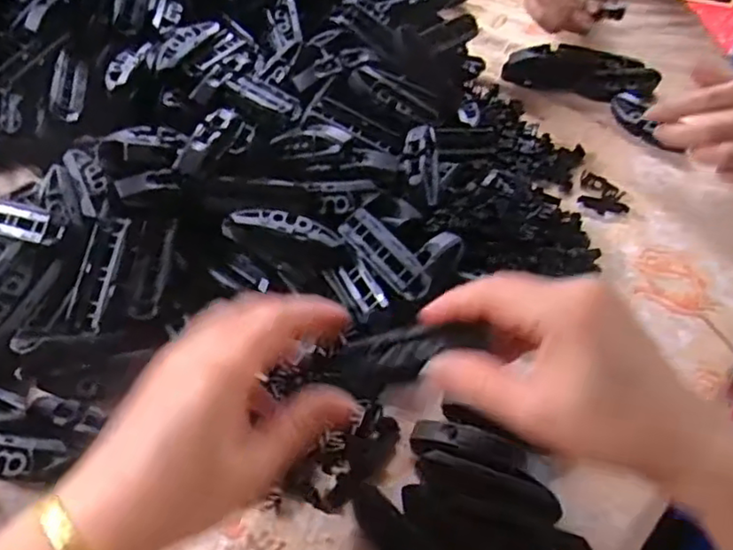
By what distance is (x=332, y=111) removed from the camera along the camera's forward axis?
0.432 meters

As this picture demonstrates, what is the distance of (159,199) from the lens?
15.47 inches

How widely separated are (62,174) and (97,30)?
0.549ft

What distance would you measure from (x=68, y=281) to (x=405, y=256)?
198mm

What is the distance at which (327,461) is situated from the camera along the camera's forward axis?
332 mm

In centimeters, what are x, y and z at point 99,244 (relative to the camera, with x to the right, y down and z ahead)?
(-15.9, -1.8, 37.0)

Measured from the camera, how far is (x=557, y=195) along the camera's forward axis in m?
0.449

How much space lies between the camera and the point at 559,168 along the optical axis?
1.512 ft

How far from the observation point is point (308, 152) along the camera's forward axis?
396 mm

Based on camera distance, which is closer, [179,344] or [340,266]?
[179,344]

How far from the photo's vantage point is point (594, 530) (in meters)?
0.310

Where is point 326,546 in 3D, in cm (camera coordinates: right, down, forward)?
(-2.0, 13.6, 31.0)

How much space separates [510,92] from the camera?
1.717 ft

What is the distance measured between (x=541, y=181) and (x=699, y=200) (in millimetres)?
110

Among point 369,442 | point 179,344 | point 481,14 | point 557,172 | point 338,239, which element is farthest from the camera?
point 481,14

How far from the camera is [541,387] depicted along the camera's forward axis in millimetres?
250

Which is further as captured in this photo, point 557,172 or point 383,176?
point 557,172

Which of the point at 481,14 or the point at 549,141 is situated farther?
the point at 481,14

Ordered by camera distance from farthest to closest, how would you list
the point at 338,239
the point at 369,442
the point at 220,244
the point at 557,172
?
1. the point at 557,172
2. the point at 220,244
3. the point at 338,239
4. the point at 369,442

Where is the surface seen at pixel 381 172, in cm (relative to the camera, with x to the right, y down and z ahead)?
(0.9, -6.4, 39.2)

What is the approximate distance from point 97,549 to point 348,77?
33.9 centimetres

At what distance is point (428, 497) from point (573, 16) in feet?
1.251

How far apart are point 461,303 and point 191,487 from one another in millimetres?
136
